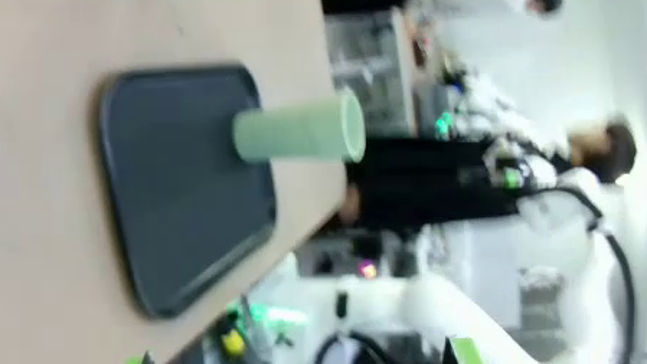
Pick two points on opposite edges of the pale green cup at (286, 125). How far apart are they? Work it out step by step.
Physical span ≈ 17.9 cm
Edge pixels: (234, 125), (363, 125)
Span in pixels = 363 - 234 = 129 px
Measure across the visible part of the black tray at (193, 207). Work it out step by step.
Physical span ≈ 25.7 cm
Edge pixels: (171, 71), (208, 288)
Span in pixels = √((208 - 171)² + (288 - 71)²) = 220 px
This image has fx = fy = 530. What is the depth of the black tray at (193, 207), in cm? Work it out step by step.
Depth = focal length × physical span / span in pixels = 530 × 25.7 / 220 = 61.9 cm
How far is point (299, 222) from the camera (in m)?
0.896
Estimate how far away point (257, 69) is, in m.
0.795
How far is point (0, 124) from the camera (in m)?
0.370
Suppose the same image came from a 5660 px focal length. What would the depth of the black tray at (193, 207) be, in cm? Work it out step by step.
Depth = focal length × physical span / span in pixels = 5660 × 25.7 / 220 = 661.2 cm
